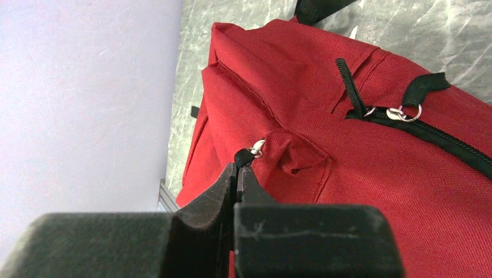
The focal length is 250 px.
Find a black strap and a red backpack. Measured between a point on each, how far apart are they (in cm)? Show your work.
Black strap: at (429, 82), depth ≈ 18.0 cm
Red backpack: at (375, 132), depth ≈ 18.4 cm
Gap across the image ≈ 5.2 cm
Depth gap = 18.4 - 18.0 = 0.4 cm
Straight-line distance = √(gap across the image² + depth gap²) = √(5.2² + 0.4²) = 5.2 cm
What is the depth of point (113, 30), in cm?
57.8
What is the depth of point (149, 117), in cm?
68.3
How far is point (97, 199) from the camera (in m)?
0.666
